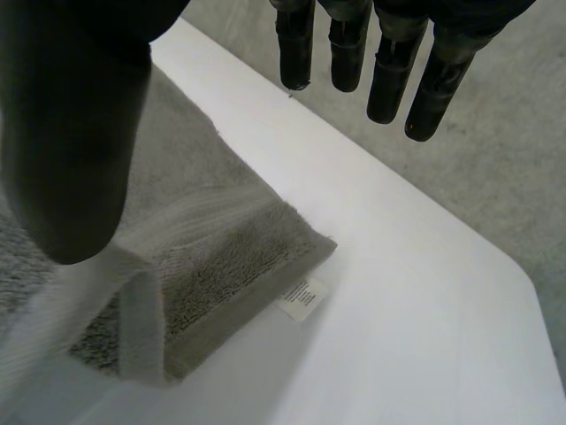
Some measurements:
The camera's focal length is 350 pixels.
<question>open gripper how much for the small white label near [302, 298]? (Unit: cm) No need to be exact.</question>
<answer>2 cm</answer>
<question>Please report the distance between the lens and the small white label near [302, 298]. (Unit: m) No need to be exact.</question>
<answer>0.26 m</answer>
